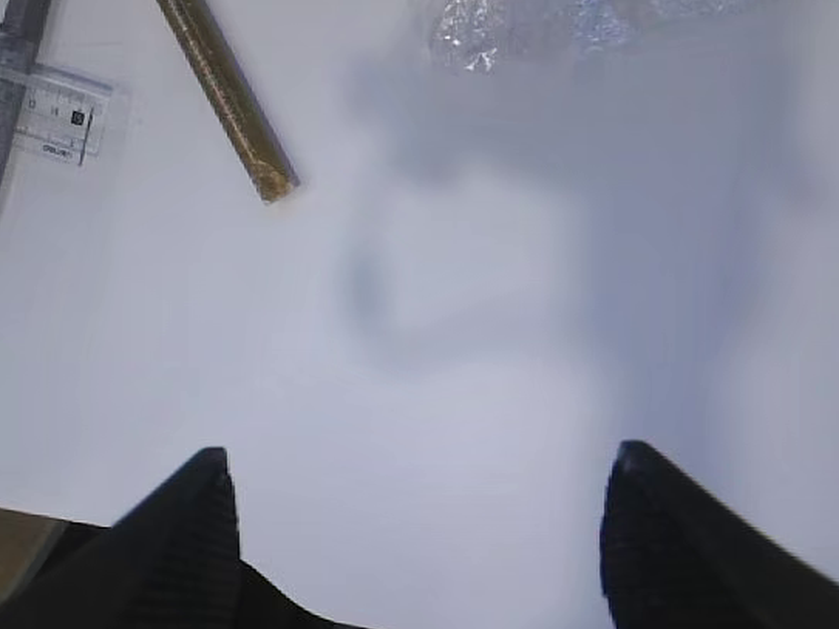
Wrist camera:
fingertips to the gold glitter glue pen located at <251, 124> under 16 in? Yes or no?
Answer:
Yes
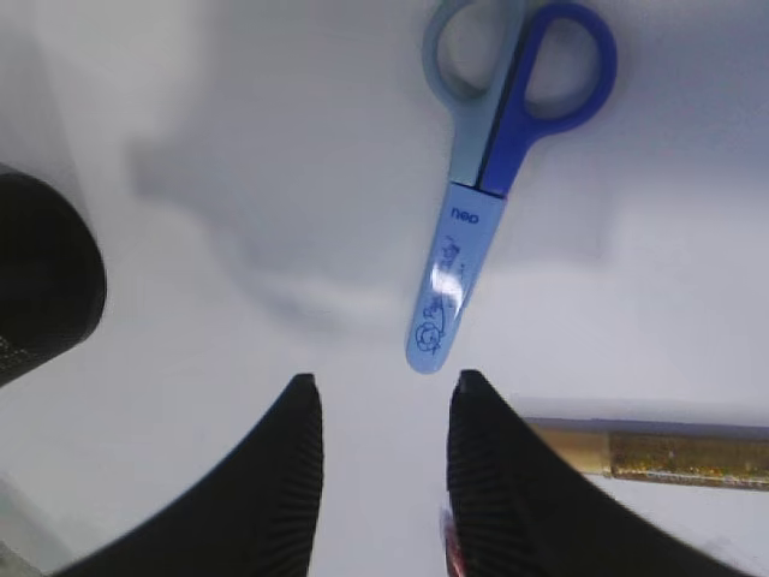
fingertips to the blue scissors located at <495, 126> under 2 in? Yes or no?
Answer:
No
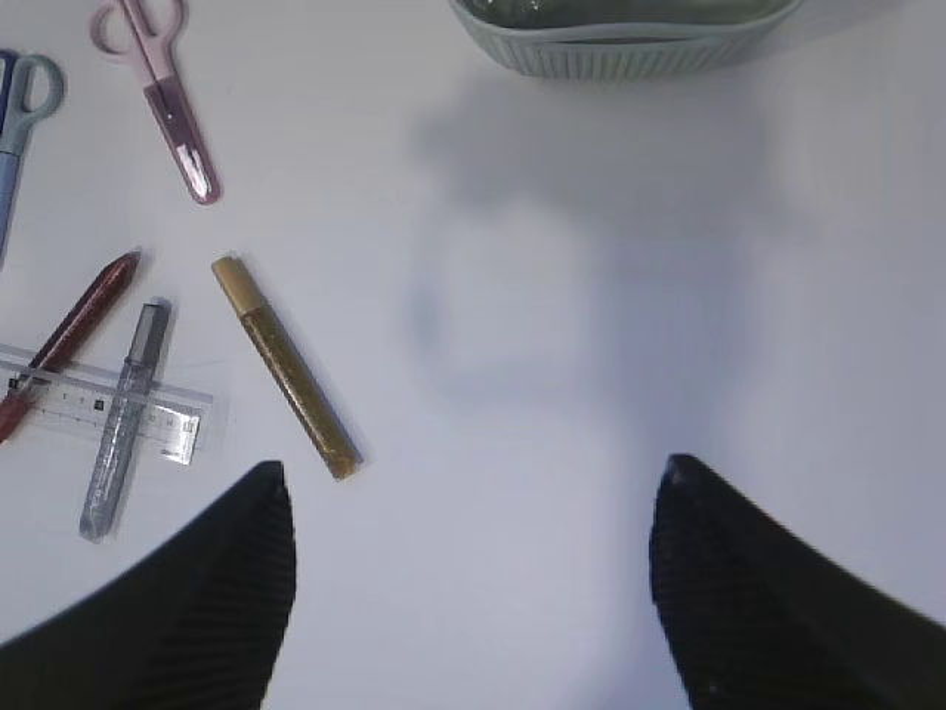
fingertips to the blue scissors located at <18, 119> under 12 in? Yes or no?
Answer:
No
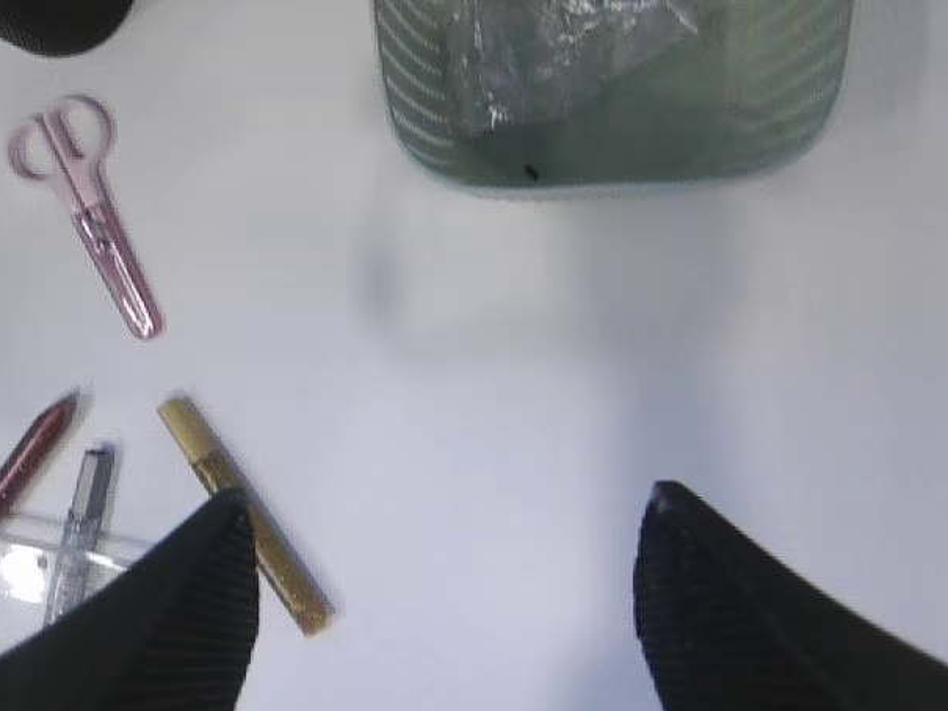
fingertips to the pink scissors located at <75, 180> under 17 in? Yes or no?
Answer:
Yes
